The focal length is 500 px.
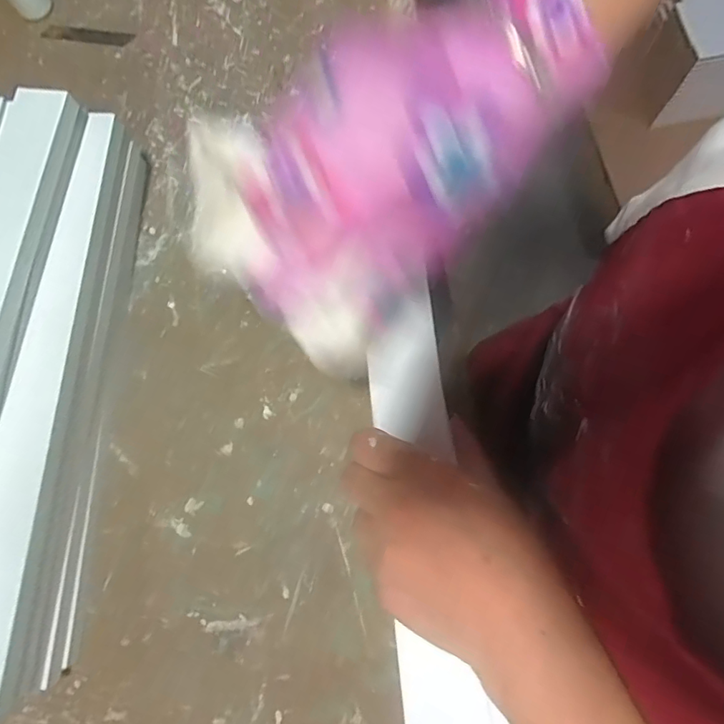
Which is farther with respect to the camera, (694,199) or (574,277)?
(574,277)

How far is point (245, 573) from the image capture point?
389mm

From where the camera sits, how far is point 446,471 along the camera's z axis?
23.7 centimetres

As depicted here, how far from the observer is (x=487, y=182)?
0.19 metres

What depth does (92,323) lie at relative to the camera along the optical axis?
0.43 metres

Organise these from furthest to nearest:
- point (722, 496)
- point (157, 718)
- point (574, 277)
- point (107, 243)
point (574, 277), point (107, 243), point (157, 718), point (722, 496)

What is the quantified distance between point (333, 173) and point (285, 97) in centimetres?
38.3

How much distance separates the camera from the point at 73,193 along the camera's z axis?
0.42 m

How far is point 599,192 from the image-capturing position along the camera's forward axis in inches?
53.93

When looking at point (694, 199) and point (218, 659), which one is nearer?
point (694, 199)

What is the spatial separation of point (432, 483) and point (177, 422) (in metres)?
0.27

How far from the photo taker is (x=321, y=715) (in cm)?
36.6

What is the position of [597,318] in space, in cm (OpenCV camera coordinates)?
(11.5, -2.1, 24.2)

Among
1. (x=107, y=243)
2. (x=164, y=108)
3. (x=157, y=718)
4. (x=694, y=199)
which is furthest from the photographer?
(x=164, y=108)

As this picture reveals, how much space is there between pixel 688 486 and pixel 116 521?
1.297 feet

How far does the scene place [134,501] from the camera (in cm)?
40.4

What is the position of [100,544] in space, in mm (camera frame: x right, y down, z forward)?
(-209, 146, 397)

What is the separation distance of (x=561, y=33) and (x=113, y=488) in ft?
1.38

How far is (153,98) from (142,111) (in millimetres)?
18

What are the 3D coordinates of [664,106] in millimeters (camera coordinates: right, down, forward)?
(815, -689, 1337)

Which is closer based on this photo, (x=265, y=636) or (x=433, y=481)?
(x=433, y=481)

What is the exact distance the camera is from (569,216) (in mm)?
1391

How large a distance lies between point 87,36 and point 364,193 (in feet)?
1.79
